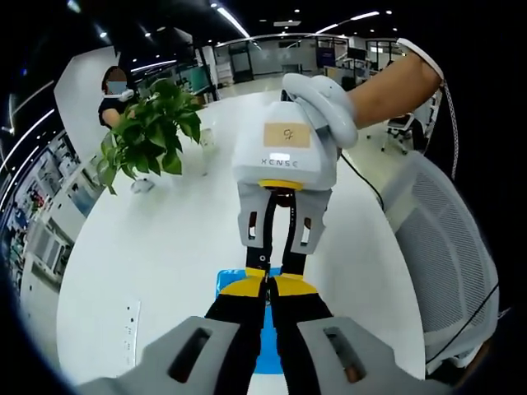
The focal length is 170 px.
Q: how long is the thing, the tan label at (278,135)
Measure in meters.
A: Around 0.025 m long.
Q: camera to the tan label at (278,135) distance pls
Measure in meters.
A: It's roughly 0.092 m from the lens.
